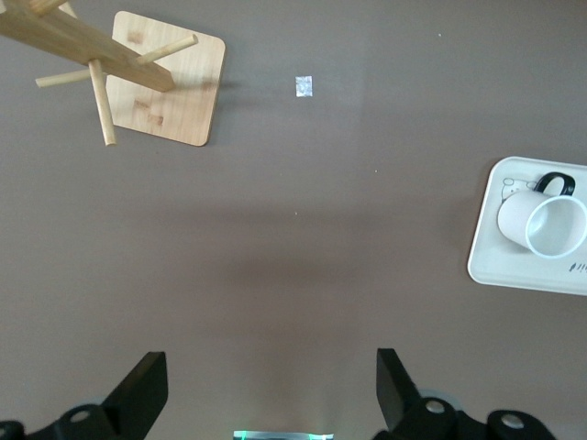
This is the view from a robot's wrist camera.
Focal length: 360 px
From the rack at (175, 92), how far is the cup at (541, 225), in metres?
Straight line: 0.627 m.
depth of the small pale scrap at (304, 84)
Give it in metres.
Estimated at 0.537 m.
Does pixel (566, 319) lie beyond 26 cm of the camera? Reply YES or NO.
YES
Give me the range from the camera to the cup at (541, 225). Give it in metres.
Maybe 0.592 m.
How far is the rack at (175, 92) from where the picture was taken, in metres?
About 0.523 m.
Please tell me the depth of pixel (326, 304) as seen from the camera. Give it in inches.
24.5 in from the camera.
